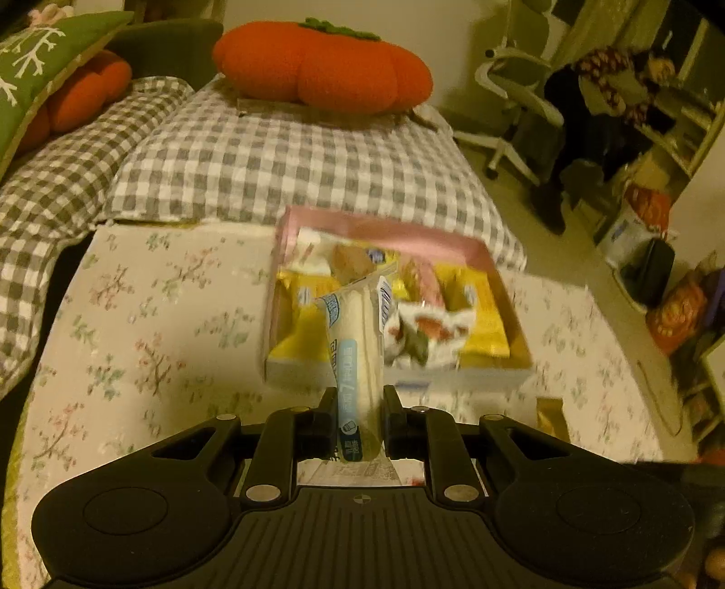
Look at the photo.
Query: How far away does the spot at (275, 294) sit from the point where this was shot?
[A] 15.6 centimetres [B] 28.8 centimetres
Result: B
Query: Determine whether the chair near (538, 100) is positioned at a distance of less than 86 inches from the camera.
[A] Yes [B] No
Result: A
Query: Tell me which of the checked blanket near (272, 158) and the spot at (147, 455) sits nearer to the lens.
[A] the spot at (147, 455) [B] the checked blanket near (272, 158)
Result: A
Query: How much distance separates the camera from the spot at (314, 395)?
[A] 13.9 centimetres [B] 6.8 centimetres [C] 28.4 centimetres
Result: C
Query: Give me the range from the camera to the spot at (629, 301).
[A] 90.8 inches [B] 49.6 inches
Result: B
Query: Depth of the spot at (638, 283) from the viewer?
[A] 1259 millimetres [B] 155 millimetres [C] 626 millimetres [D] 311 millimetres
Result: A
